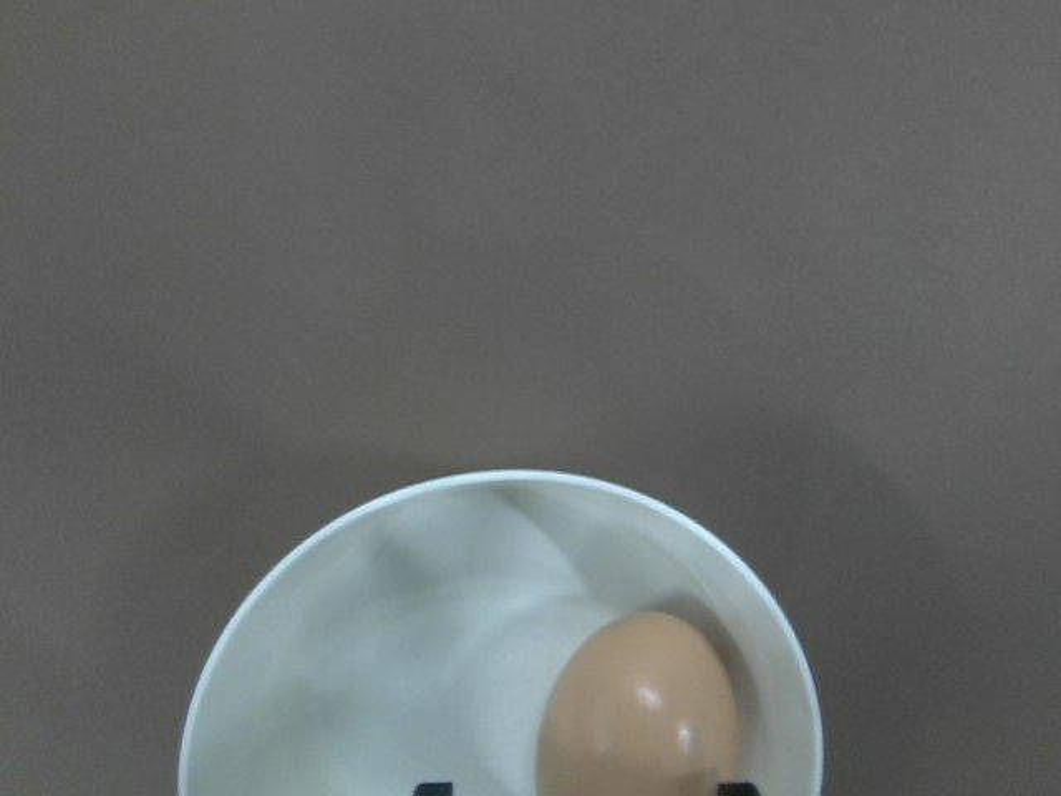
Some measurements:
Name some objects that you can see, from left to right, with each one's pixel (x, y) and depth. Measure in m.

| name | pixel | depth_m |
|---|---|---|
| white bowl | [425, 632] | 0.183 |
| brown egg | [645, 705] | 0.153 |

